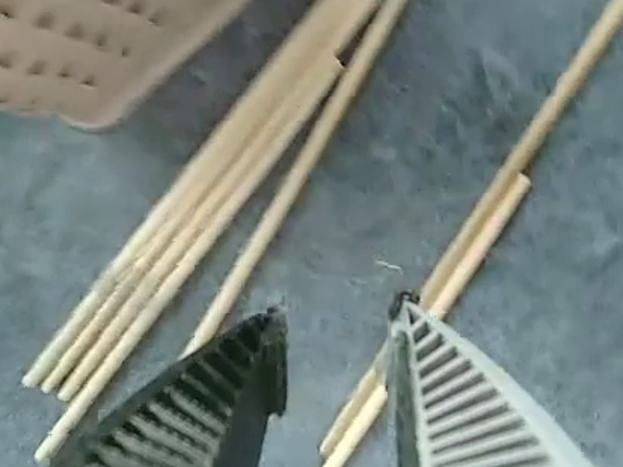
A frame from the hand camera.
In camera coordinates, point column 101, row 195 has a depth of 26.3cm.
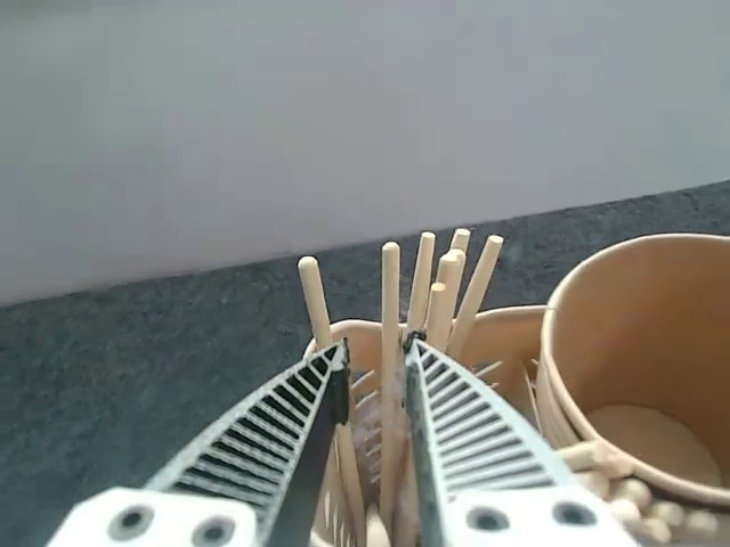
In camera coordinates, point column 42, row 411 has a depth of 35.5cm.
